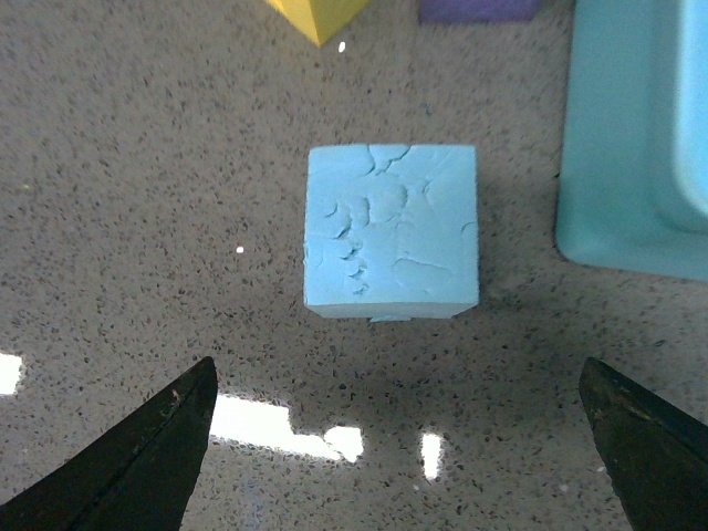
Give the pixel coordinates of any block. <393, 229>
